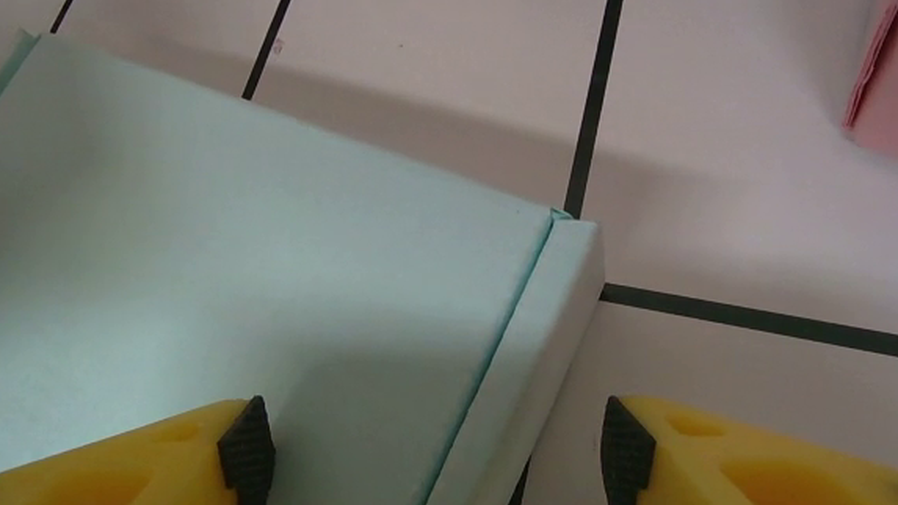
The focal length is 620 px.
Prompt: The small pink box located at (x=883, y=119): offset from the fingertips, in the hand frame?
Response: 8.1 centimeters to the right, 3.7 centimeters up, 3.8 centimeters forward

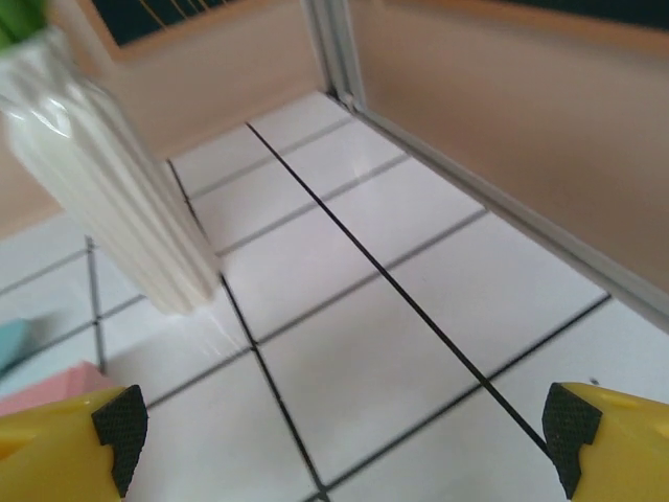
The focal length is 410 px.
Prompt: The vase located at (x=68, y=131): offset from the fingertips, in the hand frame?
Response: 13.1 centimeters to the left, 3.8 centimeters up, 13.6 centimeters forward

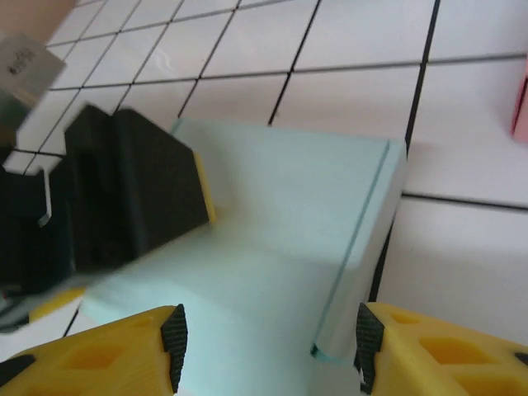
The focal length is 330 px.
Prompt: The small pink box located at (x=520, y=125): offset from the fingertips, in the hand frame?
Response: 12.4 centimeters to the right, 3.5 centimeters up, 9.1 centimeters forward

